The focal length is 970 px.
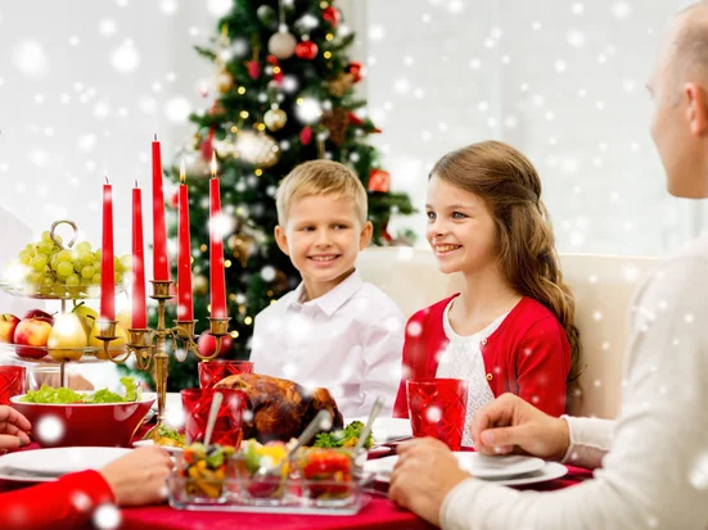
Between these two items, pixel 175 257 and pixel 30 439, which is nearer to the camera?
pixel 30 439

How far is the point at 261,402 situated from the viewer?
1.50 metres

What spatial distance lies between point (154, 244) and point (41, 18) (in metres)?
3.08

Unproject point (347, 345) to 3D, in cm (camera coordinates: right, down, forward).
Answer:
(-2, 24, 293)

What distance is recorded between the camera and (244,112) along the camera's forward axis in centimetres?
418

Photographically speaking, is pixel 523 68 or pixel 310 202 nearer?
pixel 310 202

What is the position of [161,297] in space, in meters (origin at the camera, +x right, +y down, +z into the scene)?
(-0.33, 0.06, 1.66)

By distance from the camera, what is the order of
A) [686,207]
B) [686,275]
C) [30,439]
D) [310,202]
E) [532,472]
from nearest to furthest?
1. [686,275]
2. [532,472]
3. [30,439]
4. [310,202]
5. [686,207]

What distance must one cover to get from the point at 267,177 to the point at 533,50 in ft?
5.26

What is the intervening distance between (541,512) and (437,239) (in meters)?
1.33

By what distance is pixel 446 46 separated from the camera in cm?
521

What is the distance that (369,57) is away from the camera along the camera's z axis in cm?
533

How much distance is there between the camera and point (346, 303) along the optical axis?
9.66 ft

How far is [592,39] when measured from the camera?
455cm

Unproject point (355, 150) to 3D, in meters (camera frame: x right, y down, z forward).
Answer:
(0.01, -0.50, 4.29)

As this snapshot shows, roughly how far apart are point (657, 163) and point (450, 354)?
7.21ft

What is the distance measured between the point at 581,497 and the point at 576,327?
3.86ft

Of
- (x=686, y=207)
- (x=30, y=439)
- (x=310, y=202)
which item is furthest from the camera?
(x=686, y=207)

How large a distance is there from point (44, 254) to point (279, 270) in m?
2.27

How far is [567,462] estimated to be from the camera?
1599 mm

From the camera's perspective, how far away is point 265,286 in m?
4.14

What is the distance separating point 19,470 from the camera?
1434mm
